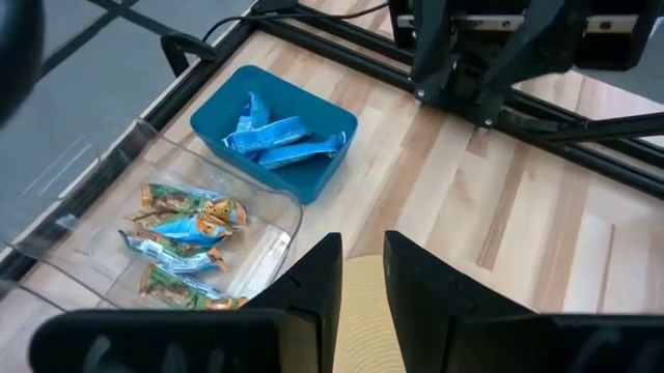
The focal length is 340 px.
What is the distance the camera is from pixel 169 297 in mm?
370

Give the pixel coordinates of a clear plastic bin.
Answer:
(280, 207)

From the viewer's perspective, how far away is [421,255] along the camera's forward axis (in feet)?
0.278

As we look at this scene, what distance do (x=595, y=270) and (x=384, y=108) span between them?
13.96 inches

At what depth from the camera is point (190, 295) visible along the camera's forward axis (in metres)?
0.371

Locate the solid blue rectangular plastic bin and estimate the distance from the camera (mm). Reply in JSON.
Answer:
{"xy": [232, 98], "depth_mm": 470}

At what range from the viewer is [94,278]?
39.4 cm

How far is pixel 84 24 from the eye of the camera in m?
1.765

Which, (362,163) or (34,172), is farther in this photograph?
(34,172)

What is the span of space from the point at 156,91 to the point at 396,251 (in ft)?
5.900

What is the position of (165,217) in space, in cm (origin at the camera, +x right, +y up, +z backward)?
(-20.4, -3.3, -40.5)

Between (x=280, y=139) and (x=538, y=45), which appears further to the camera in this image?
(x=280, y=139)

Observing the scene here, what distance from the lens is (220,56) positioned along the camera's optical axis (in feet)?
1.752

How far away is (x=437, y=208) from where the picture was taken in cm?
44.9

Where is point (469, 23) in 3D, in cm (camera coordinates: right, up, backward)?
(11.0, 13.5, -27.0)

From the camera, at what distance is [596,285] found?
410 millimetres

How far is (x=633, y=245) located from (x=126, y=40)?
7.001 feet

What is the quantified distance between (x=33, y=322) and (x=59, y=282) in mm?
46

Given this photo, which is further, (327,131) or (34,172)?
(34,172)
